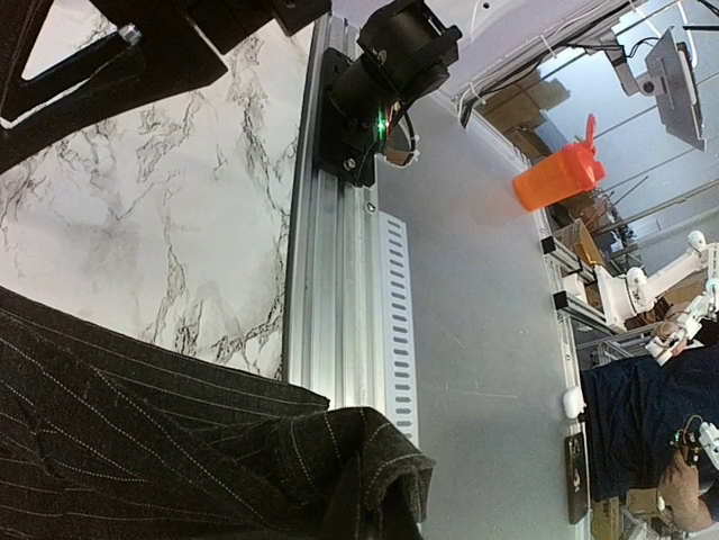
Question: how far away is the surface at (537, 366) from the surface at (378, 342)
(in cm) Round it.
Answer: A string stretched from the surface at (378, 342) to the surface at (537, 366) would measure 30 cm.

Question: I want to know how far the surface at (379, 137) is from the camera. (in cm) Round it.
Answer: The camera is separated from the surface at (379, 137) by 39 cm.

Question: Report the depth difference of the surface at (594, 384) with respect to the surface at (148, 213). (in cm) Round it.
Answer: Taking the surface at (148, 213) as the reference, the surface at (594, 384) is farther away by 55 cm.

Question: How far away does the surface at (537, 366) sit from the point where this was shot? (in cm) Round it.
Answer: The range from the camera to the surface at (537, 366) is 49 cm.

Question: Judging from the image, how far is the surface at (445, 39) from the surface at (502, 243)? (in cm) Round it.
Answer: As the crow flies, the surface at (445, 39) to the surface at (502, 243) is 33 cm.

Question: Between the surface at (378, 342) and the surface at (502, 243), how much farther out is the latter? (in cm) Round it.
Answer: The range offset of the surface at (502, 243) beyond the surface at (378, 342) is 22 cm.

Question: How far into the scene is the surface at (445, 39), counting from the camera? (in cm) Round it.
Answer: Measured from the camera, the surface at (445, 39) is 27 cm away.

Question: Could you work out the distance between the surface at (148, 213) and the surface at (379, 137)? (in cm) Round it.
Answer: The actual distance between the surface at (148, 213) and the surface at (379, 137) is close to 25 cm.

